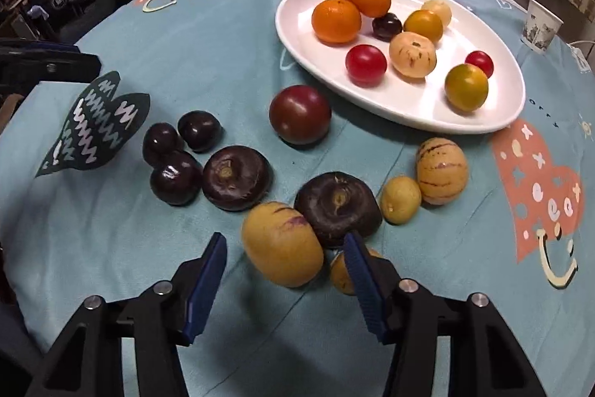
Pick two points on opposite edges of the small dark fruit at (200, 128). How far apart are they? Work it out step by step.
True span ≈ 2.7 cm
Endpoints: (185, 141), (215, 117)
Apparent span = √((215 - 185)² + (141 - 117)²) = 38 px
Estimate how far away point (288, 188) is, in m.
0.16
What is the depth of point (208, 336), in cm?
12.2
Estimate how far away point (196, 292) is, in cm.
7.4
